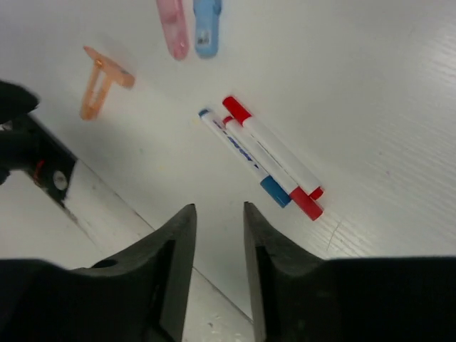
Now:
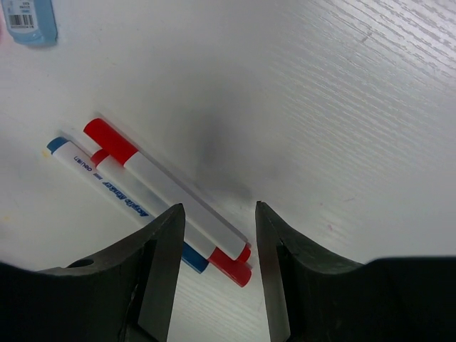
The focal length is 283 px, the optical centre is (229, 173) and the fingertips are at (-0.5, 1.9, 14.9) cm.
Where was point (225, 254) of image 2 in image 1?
[303, 191]
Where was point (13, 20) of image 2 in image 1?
[199, 41]
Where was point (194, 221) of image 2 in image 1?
[284, 165]
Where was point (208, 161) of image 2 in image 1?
[304, 126]
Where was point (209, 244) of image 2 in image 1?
[293, 182]
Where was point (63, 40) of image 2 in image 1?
[220, 52]
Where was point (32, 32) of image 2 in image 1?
[206, 47]
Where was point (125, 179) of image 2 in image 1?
[242, 134]
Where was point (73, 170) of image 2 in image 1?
[211, 128]
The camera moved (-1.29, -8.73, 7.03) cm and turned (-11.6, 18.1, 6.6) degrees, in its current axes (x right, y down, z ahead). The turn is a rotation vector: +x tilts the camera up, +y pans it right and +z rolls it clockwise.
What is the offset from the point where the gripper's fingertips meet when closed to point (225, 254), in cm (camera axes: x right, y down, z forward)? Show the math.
Same point in image 1: (303, 191)
Lens distortion: small
With the camera's turn undone = (303, 191) rotated by (11.6, -18.1, -6.6) degrees = (210, 130)
Shift in y = 130 - 254 = -124 px
Pixels from centre = 130 - 173 = -43 px
Depth = (focal length · move down - pixels from centre · move ahead) / shift = (283 · (-8.73) - (-43) · 7.03) / (-124) = (-2470.59 - (-302.29)) / (-124) = -2168.3 / (-124) = 17.5 cm
Right of the camera = (x - centre x) · depth / focal length = (225 - 229) · 17.5 / 283 = -0.2 cm
Down from the camera = (y - centre y) · depth / focal length = (254 - 173) · 17.5 / 283 = 5.0 cm
From the fingertips = (right, down, depth) - fingertips = (-0.2, 5.0, 17.5) - (-0.5, 1.9, 14.9) = (0.3, 3.1, 2.6) cm
Between the fingers? no
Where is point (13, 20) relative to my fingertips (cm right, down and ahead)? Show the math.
Same point in image 1: (199, 41)
Lens distortion: small
With the camera's turn undone = (199, 41) rotated by (11.6, -18.1, -6.6) degrees = (67, -46)
Shift in y = -46 - 20 = -66 px
Pixels from centre = -46 - 173 = -219 px
Depth = (focal length · move down - pixels from centre · move ahead) / shift = (283 · (-8.73) - (-219) · 7.03) / (-66) = (-2470.59 - (-1539.57)) / (-66) = -931.02 / (-66) = 14.1 cm
Right of the camera ≈ -10.9 cm
Down from the camera ≈ -7.7 cm
From the fingertips = (right, down, depth) - fingertips = (-10.9, -7.7, 14.1) - (-0.5, 1.9, 14.9) = (-10.4, -9.6, -0.8) cm
Between the fingers? no
